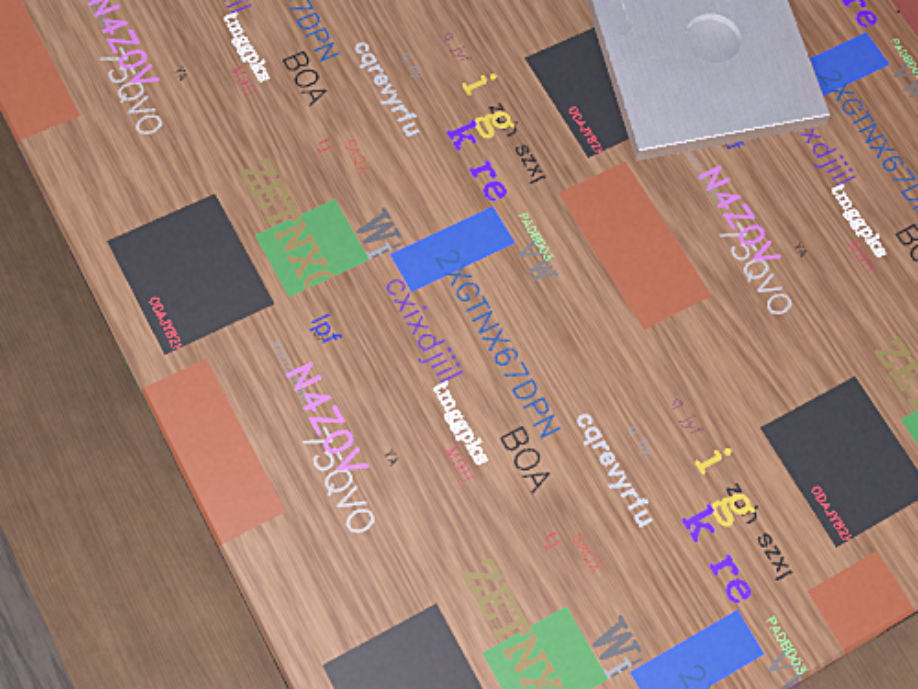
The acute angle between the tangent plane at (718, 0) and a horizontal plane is 0°.
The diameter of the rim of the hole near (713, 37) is 1.3 inches.
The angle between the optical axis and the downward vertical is 22°.
